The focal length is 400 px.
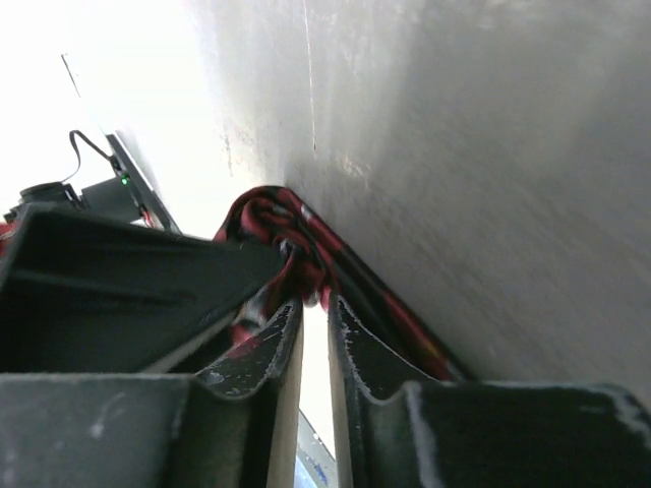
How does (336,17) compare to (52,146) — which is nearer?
(336,17)

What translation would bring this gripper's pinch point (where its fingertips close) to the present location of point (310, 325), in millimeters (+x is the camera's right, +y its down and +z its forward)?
(-4, 21, 60)

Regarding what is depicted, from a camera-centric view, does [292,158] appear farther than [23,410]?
Yes

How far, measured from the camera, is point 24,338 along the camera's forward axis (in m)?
0.107

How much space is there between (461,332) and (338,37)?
0.082 metres

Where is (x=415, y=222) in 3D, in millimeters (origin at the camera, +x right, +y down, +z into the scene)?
(23, -6, 102)

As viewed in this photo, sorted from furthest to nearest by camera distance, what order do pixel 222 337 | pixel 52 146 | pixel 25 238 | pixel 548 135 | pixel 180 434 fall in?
pixel 52 146
pixel 222 337
pixel 25 238
pixel 548 135
pixel 180 434

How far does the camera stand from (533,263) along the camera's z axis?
78 mm

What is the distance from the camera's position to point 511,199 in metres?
0.076

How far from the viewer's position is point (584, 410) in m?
0.033

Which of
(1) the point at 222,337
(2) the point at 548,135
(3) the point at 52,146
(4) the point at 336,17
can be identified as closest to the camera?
(2) the point at 548,135

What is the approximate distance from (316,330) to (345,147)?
0.381 feet

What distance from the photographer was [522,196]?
0.242ft

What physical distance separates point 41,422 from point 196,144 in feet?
0.728

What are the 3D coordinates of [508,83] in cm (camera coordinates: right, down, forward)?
(3.1, -2.8, 6.7)

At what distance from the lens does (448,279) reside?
4.00 inches

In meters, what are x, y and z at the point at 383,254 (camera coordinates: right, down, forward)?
(0.018, 0.002, 0.121)

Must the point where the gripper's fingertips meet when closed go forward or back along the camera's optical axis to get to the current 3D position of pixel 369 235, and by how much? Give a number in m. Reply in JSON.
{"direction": "back", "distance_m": 0.026}

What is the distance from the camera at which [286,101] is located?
0.422 feet

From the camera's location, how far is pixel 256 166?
173 millimetres

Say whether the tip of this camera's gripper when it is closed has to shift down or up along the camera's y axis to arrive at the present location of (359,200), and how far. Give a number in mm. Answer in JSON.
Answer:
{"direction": "up", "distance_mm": 34}

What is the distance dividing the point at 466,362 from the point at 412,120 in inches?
2.66

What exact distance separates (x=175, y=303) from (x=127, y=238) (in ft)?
0.096

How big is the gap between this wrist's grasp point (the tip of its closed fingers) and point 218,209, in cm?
13.8

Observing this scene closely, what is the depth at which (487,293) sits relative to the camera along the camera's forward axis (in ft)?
0.303

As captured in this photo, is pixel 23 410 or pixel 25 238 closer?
pixel 23 410

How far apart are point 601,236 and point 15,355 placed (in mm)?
137
